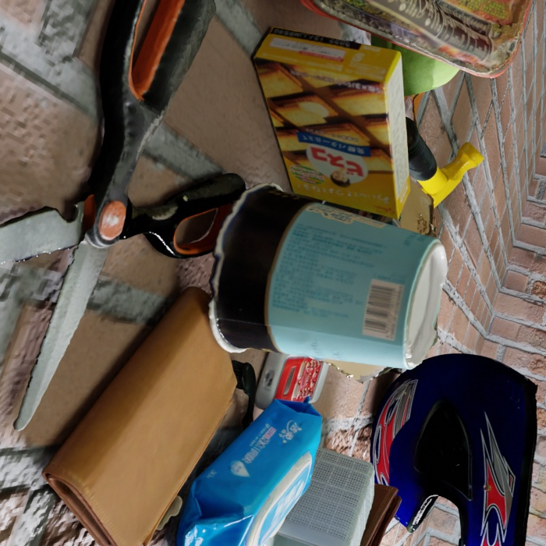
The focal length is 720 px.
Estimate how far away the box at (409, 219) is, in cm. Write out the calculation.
Endpoints: (431, 198), (349, 376)
Real span: about 15.3 cm
Apparent span = sqrt((431 - 349)^2 + (376 - 198)^2) = 196 px
Distance from the camera = focal length * real span / apparent span = 720 * 15.3 / 196 = 56.2 cm
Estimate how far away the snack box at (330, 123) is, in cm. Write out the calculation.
Endpoints: (332, 38), (332, 203)
Real span: about 11.2 cm
Apparent span = 203 - 38 = 165 px
Distance from the camera = focal length * real span / apparent span = 720 * 11.2 / 165 = 48.9 cm
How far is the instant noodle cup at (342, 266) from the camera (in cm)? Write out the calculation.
Endpoints: (211, 277), (446, 277)
Real span: about 14.4 cm
Apparent span = 446 - 211 = 235 px
Distance from the camera = focal length * real span / apparent span = 720 * 14.4 / 235 = 44.1 cm
